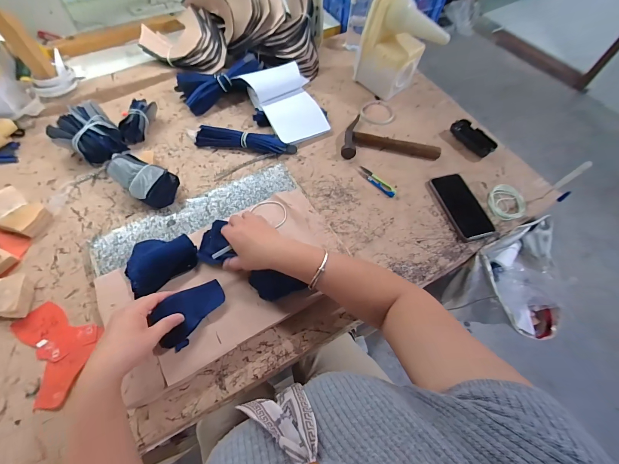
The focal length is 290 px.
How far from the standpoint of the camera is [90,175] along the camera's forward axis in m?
0.60

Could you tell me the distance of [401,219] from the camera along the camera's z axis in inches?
22.86

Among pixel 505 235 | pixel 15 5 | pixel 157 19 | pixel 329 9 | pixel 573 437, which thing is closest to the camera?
pixel 505 235

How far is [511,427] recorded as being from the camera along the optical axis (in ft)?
0.67

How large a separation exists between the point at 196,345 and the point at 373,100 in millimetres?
701

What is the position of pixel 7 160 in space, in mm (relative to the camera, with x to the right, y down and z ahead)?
(-647, -153, 613)

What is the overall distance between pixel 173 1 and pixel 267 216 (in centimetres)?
81.9

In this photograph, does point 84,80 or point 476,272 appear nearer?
point 476,272

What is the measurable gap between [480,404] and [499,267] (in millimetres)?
491

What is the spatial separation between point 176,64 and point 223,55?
0.12 m

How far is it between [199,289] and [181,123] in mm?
439

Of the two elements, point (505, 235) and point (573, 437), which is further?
point (573, 437)

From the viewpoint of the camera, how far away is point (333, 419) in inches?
10.76

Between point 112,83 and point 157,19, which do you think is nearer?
point 112,83

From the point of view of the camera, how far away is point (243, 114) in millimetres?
710

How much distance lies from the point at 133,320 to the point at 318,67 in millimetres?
764

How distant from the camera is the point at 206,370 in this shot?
43.4cm

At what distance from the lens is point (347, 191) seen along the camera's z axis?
1.997ft

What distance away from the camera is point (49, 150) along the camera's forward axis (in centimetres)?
63.0

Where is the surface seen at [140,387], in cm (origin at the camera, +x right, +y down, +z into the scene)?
(-23.5, 21.7, 39.8)

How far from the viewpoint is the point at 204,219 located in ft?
1.78

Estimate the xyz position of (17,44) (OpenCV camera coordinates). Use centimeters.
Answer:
(-59.8, -38.5, 58.6)

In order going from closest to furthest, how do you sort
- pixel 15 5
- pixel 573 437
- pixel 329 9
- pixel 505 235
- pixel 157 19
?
pixel 505 235 → pixel 15 5 → pixel 157 19 → pixel 329 9 → pixel 573 437
